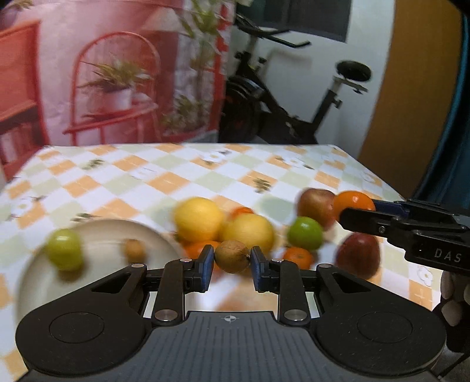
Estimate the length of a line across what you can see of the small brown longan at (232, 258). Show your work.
Real size ≈ 2.4 cm
Edges: (232, 240), (232, 273)
Size in the image = 273 - 240 = 33 px
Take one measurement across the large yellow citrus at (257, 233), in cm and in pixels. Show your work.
Real size ≈ 5.5 cm
Edges: (227, 223), (275, 239)
Size in the image = √((275 - 227)² + (239 - 223)²) = 51 px
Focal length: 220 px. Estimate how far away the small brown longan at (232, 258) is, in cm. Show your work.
Distance = focal length · real size / size in the image = 220 · 2.4 / 33 = 16.0 cm
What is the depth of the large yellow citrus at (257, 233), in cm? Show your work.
Distance = focal length · real size / size in the image = 220 · 5.5 / 51 = 23.7 cm
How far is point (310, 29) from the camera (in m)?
1.158
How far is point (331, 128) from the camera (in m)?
1.355
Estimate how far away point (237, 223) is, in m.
0.230
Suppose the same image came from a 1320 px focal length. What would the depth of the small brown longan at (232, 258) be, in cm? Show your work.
Distance = focal length · real size / size in the image = 1320 · 2.4 / 33 = 96.0 cm
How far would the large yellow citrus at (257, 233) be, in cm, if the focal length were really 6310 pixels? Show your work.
Distance = focal length · real size / size in the image = 6310 · 5.5 / 51 = 680.5 cm
